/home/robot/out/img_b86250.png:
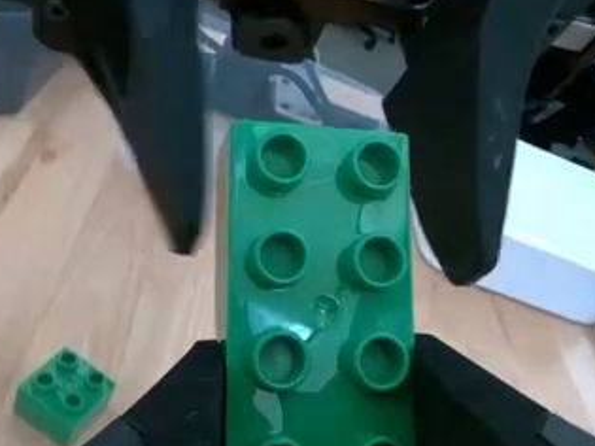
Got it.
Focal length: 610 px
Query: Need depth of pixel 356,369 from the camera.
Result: Around 0.093 m.
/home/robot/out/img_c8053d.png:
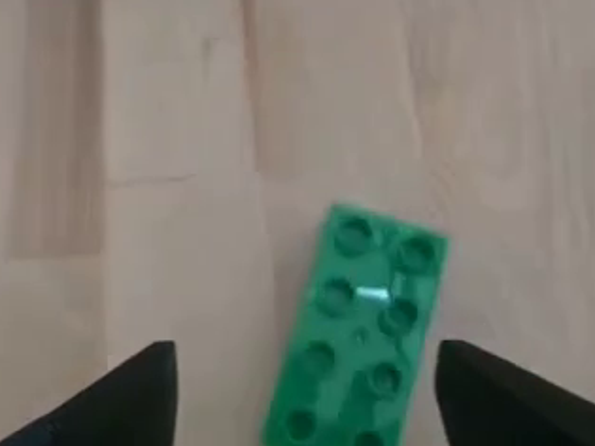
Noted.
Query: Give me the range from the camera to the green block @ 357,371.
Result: The depth is 0.142 m.
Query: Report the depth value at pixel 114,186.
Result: Somewhere near 0.170 m.
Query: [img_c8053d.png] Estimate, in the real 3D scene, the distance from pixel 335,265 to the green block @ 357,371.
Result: Around 0.025 m.
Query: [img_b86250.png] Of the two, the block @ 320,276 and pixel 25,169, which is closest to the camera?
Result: The block @ 320,276, I think.
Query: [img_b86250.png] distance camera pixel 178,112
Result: Pixel 178,112 sits about 0.098 m away.
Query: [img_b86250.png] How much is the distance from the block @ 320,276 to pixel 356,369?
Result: I get 0.016 m.
